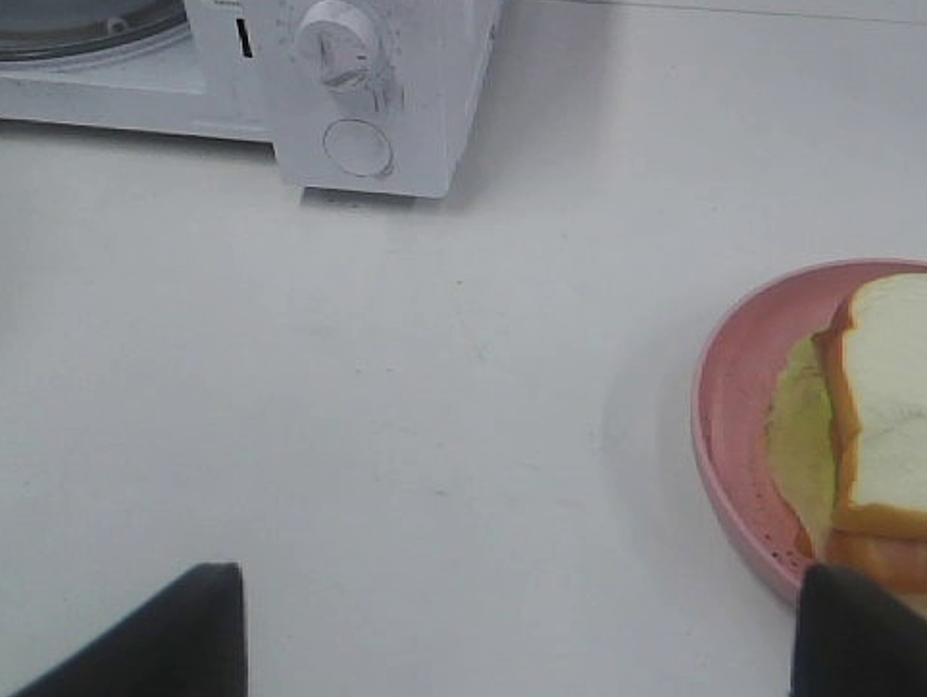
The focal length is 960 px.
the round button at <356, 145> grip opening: 3.5 cm.
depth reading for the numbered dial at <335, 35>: 43.5 cm.
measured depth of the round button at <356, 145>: 50.1 cm.
